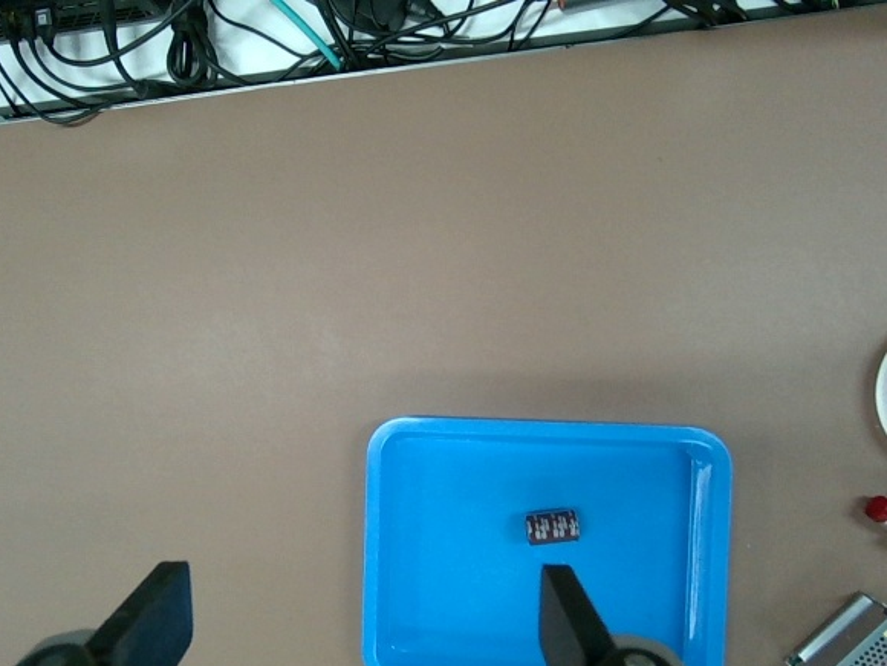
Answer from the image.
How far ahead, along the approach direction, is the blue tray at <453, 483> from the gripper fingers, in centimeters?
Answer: About 41.5 cm along the axis.
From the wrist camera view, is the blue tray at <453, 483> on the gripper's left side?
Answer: No
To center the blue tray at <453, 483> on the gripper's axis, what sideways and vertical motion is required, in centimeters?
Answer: Go 6.0 cm right and 8.2 cm down.
